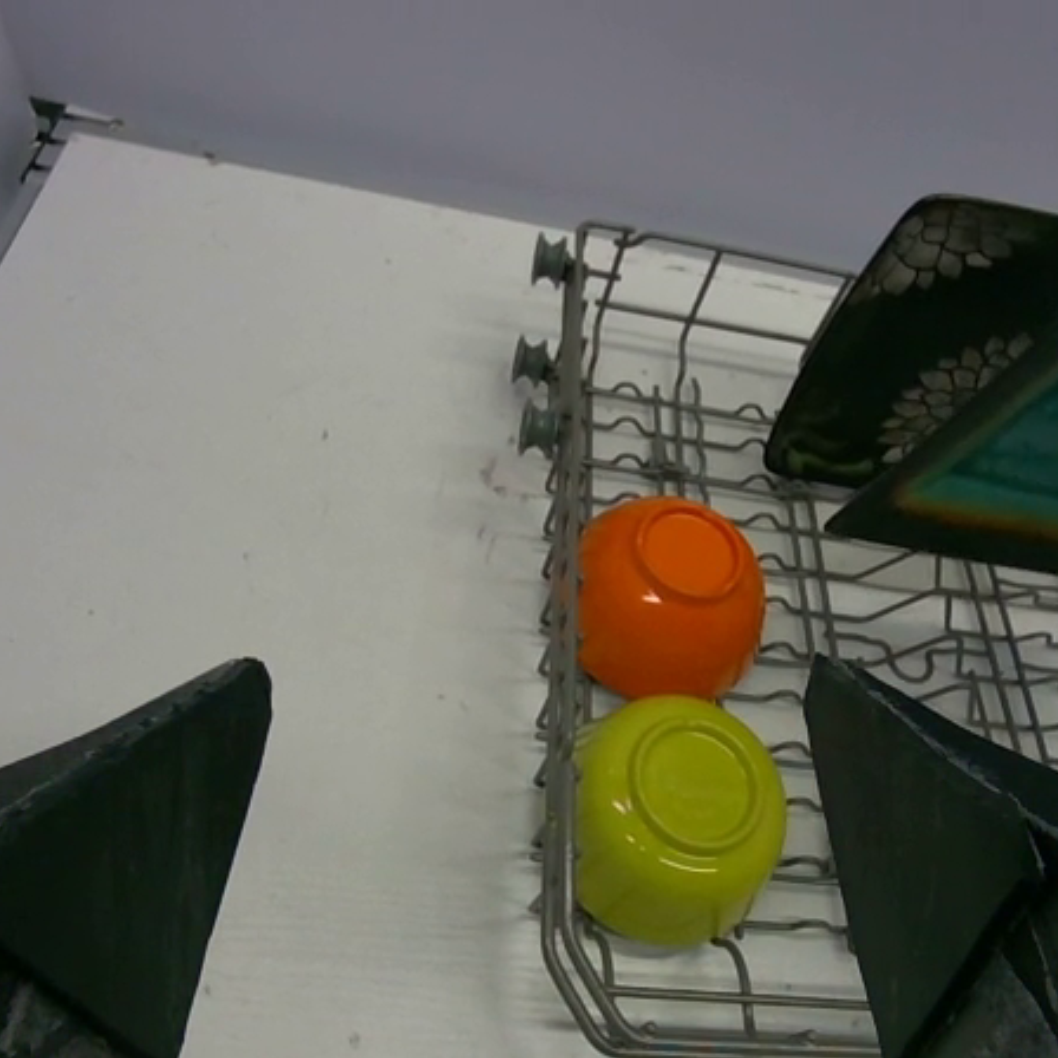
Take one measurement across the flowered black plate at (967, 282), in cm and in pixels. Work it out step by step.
Real size: about 19.3 cm
Edges: (769, 467), (1039, 212)
Size in the image = sqrt((1039 - 769)^2 + (467 - 212)^2) = 371 px
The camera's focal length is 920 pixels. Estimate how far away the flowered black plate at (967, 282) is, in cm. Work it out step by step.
Distance = focal length * real size / size in the image = 920 * 19.3 / 371 = 47.9 cm
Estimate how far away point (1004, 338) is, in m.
0.493
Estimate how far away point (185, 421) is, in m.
0.509
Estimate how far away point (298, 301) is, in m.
0.575
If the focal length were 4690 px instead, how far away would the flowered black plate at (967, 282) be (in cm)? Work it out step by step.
Distance = focal length * real size / size in the image = 4690 * 19.3 / 371 = 244.0 cm
